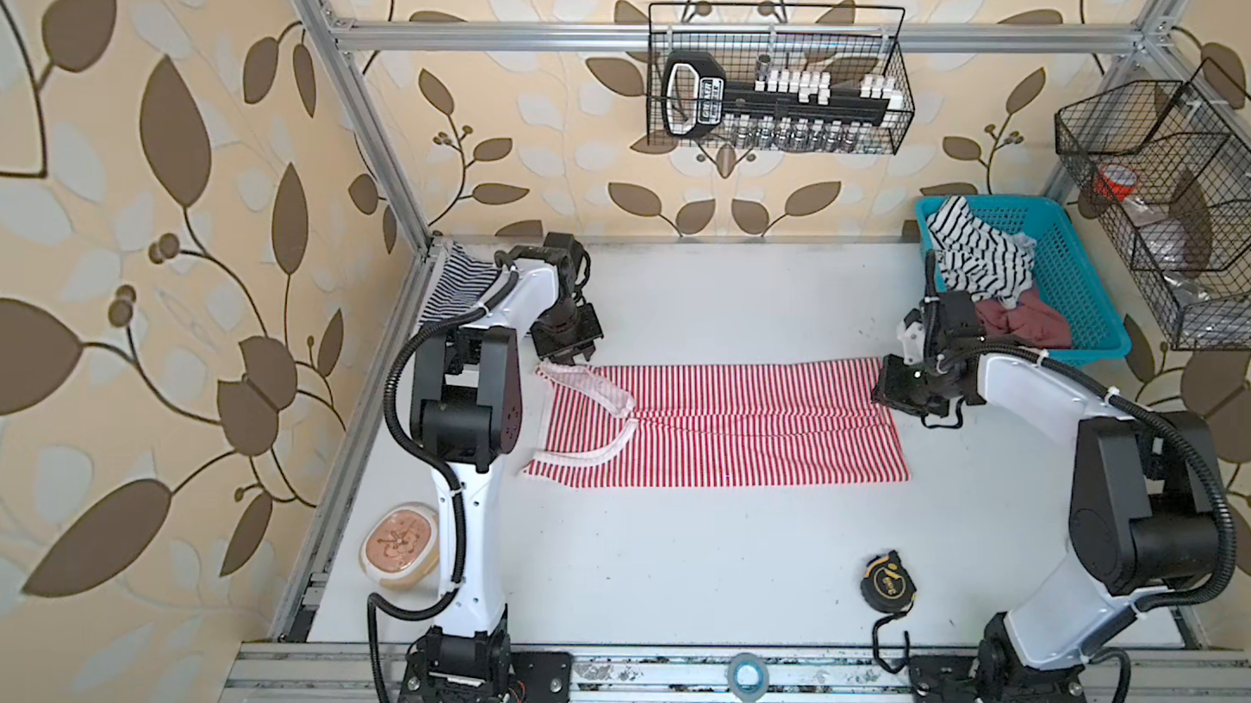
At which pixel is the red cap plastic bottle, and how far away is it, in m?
(1155, 226), 0.715 m
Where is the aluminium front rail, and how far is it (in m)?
(258, 687), 0.768 m
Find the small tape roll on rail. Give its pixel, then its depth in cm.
(749, 676), 76.5 cm
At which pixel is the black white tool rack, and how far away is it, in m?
(774, 108), 0.857 m
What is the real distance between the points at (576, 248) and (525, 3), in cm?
35.8
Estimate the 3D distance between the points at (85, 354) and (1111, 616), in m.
0.94
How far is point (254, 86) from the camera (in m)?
0.80
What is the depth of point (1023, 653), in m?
0.64
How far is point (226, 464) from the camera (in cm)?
75.5
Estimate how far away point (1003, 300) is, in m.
1.08
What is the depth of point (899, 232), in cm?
125.7
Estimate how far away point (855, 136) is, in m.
0.89
